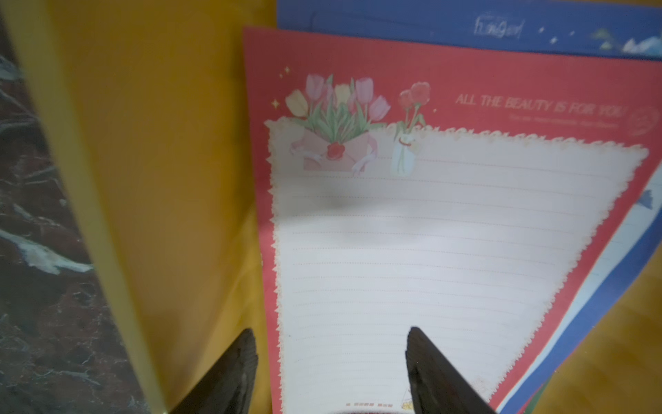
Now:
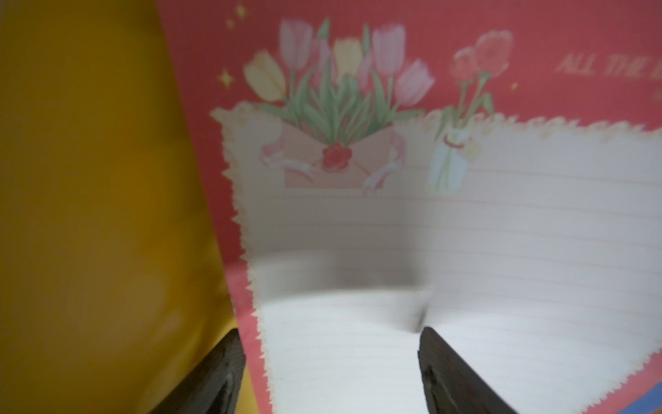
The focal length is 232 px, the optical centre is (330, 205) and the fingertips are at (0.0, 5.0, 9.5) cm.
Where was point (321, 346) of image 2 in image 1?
[321, 301]
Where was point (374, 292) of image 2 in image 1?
[362, 251]
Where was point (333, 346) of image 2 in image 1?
[330, 301]
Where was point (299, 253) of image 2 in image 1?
[309, 218]
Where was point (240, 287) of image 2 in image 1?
[267, 244]
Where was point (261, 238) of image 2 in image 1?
[285, 206]
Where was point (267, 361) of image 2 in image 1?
[280, 315]
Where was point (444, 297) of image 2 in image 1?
[409, 254]
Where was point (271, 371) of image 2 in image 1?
[282, 326]
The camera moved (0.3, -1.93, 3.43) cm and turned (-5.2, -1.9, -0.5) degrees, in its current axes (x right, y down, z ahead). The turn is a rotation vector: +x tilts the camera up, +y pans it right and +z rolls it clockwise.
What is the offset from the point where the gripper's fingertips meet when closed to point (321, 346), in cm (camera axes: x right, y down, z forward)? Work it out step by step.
In image 1: (321, 301)
Lens distortion: small
Corrected for the turn = (321, 301) rotated by (5.2, 1.9, 0.5) degrees = (328, 277)
Disparity in y = 277 − 346 = -69 px
Pixels from centre = 277 − 205 = 72 px
Depth = (focal length × move down − pixels from centre × move ahead) / disparity = (232 × (-1.93) − 72 × 3.43) / (-69) = (-447.76 − 246.96) / (-69) = -694.72 / (-69) = 10.1 cm
Right of the camera ≈ -0.4 cm
Down from the camera ≈ 5.7 cm
Offset = (right, down, depth) − fingertips = (-0.4, 5.7, 10.1) − (0.0, 5.0, 9.5) = (-0.4, 0.7, 0.6) cm
Between the fingers? yes
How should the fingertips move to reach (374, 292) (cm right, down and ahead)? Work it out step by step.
In image 1: (362, 251)
Lens distortion: small
Corrected for the turn = (362, 251) rotated by (5.2, 1.9, 0.5) degrees = (369, 230)
Disparity in y = 230 − 292 = -62 px
Pixels from centre = 230 − 205 = 25 px
Depth = (focal length × move down − pixels from centre × move ahead) / disparity = (232 × (-1.93) − 25 × 3.43) / (-62) = (-447.76 − 85.75) / (-62) = -533.51 / (-62) = 8.6 cm
Right of the camera ≈ 1.6 cm
Down from the camera ≈ 3.0 cm
Offset = (right, down, depth) − fingertips = (1.6, 3.0, 8.6) − (0.0, 5.0, 9.5) = (1.6, -2.0, -0.9) cm
Between the fingers? no
